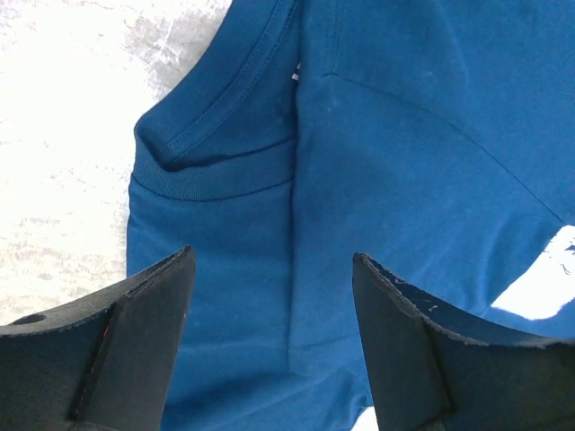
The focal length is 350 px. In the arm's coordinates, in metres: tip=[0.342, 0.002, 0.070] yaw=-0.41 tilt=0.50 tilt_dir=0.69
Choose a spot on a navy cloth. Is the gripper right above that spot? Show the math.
Navy cloth: at (416, 150)
Spot straight below the gripper: (252, 208)
Error right in the image ~ 0.096 m
Error up in the image ~ 0.029 m
Image right, in the arm's axes = (cos(yaw), sin(yaw)) = (cos(-0.41), sin(-0.41)) = (0.917, -0.399)
Image up, in the arm's axes = (-sin(yaw), cos(yaw)) = (0.399, 0.917)
Move = error right * image right + error up * image up = 0.096 * (0.917, -0.399) + 0.029 * (0.399, 0.917) = (0.100, -0.012) m
Target = tip + move = (0.342, 0.002) + (0.100, -0.012) = (0.442, -0.010) m
Distance to move = sqrt(0.100**2 + (-0.012)**2) = 0.101 m
Lined up (within 0.02 m)? 0.101 >= 0.02, so no
